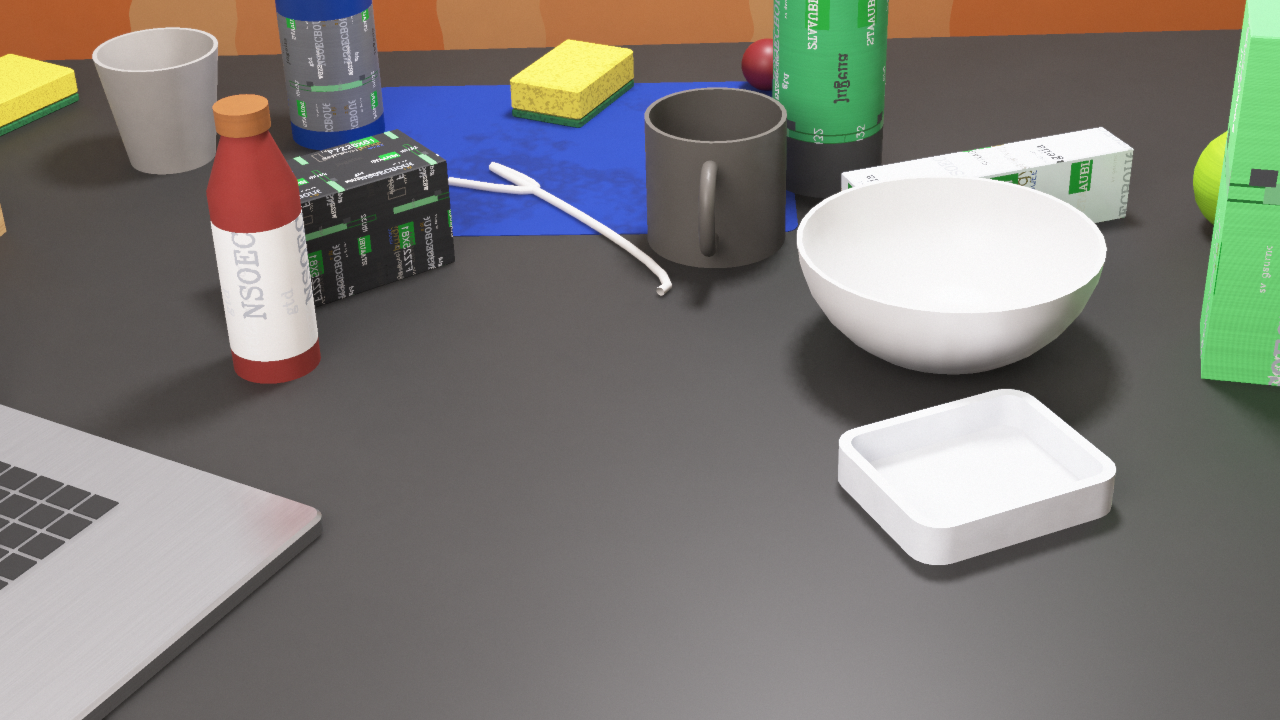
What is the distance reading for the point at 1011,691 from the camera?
2.713 feet

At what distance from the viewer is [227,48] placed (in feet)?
6.07

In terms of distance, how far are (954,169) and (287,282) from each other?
1.404 ft

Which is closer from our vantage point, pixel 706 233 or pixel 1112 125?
pixel 706 233

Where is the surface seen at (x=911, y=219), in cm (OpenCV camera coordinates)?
(16.7, -8.6, 114.3)

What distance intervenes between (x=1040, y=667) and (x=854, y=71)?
0.51 metres

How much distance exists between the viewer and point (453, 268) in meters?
1.19

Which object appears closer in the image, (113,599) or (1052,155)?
(113,599)

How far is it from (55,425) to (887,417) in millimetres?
456

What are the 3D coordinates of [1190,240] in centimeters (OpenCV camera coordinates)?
(35.5, -7.7, 120.0)

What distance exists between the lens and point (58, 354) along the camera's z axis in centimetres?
111.1

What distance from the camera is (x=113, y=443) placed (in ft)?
3.29

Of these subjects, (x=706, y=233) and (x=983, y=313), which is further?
(x=706, y=233)

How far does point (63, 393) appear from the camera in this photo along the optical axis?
1.07 metres

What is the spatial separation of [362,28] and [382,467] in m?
0.45

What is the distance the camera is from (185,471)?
976 millimetres

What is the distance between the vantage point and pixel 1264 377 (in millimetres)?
1041
